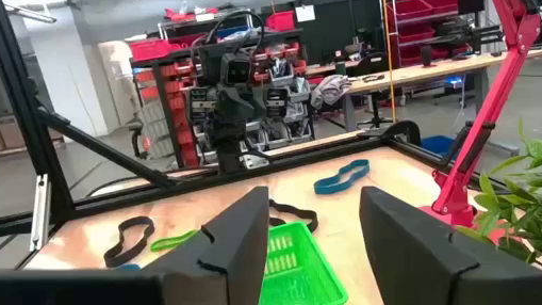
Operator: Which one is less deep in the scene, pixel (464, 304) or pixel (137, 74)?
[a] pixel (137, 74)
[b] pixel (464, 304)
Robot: [b] pixel (464, 304)
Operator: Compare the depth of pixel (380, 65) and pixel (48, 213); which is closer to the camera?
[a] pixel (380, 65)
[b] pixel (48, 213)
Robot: [b] pixel (48, 213)
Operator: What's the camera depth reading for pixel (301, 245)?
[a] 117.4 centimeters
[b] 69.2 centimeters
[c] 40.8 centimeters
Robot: [c] 40.8 centimeters
